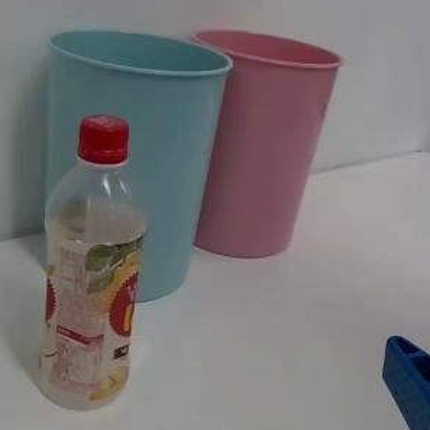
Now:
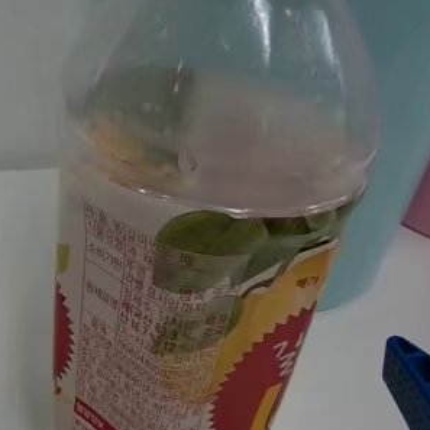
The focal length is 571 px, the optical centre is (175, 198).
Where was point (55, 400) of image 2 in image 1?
[47, 331]
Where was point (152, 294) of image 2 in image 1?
[86, 273]
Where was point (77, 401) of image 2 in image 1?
[57, 327]
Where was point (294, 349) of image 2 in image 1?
[133, 289]
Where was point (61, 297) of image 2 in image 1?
[50, 285]
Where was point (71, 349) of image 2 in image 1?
[55, 305]
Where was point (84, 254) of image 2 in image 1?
[60, 266]
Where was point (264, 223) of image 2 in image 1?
[116, 246]
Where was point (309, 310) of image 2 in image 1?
[135, 273]
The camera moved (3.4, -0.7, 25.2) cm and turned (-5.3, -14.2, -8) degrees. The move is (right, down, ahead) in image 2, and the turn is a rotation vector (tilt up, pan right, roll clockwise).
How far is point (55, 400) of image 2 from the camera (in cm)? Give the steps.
Match in image 1: (47, 331)
Lens distortion: small
Without the rotation = (47, 331) rotated by (5.3, 14.2, 8) degrees = (178, 265)
Disparity in y = 265 − 400 = -135 px
Pixels from centre = 265 − 198 = 67 px
Depth = (focal length × move down − pixels from centre × move ahead) / disparity = (571 × (-0.7) − 67 × 25.2) / (-135) = (-399.7 − 1688.4) / (-135) = -2088.1 / (-135) = 15.5 cm
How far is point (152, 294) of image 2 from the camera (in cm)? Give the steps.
Match in image 1: (86, 273)
Lens distortion: small
Without the rotation = (86, 273) rotated by (5.3, 14.2, 8) degrees = (222, 216)
Disparity in y = 216 − 294 = -78 px
Pixels from centre = 216 − 198 = 18 px
Depth = (focal length × move down − pixels from centre × move ahead) / disparity = (571 × (-0.7) − 18 × 25.2) / (-78) = (-399.7 − 453.6) / (-78) = -853.3 / (-78) = 10.9 cm
